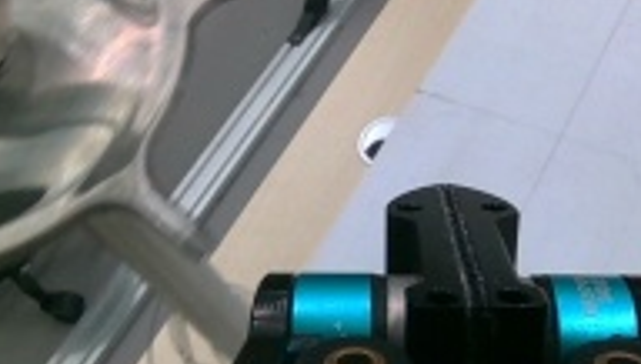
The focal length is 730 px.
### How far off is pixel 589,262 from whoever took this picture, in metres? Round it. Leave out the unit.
0.51

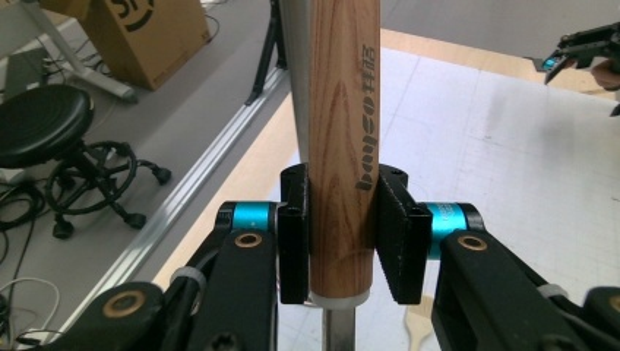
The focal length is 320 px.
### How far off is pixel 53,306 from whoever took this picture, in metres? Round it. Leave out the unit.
1.02

